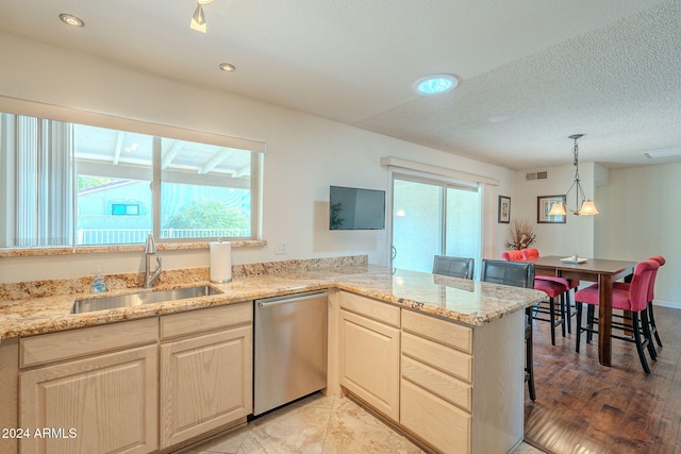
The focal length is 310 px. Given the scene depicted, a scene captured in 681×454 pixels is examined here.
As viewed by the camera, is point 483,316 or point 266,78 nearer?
point 483,316

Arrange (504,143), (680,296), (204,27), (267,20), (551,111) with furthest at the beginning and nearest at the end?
(680,296)
(504,143)
(551,111)
(267,20)
(204,27)

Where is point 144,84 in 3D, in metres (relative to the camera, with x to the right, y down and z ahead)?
(-1.29, -0.94, 2.05)

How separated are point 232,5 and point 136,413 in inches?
80.2

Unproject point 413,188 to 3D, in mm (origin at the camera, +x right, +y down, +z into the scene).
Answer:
(911, -479, 3881)

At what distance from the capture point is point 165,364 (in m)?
1.64

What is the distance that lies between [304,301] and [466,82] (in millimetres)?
1888

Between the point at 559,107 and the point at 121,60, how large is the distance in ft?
10.7

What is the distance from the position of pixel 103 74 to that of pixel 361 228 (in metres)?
2.20

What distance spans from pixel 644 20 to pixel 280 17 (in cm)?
176

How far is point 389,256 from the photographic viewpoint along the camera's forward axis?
3.52 metres

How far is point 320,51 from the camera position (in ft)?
5.90

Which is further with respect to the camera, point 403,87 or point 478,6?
point 403,87

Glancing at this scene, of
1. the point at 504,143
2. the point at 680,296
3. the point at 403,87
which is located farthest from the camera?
the point at 680,296

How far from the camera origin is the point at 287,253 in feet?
8.84

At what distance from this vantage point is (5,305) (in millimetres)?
1582

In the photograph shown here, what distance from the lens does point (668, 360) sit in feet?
9.49

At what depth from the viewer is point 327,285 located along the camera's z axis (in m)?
2.22

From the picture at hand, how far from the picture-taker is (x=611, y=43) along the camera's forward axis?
1.68 metres

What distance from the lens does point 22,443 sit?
1.31 meters

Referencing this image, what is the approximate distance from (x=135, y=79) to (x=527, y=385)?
362cm

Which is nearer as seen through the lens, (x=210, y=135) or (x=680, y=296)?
(x=210, y=135)

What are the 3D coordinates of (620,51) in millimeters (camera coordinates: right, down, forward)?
(1590, -996, 1762)
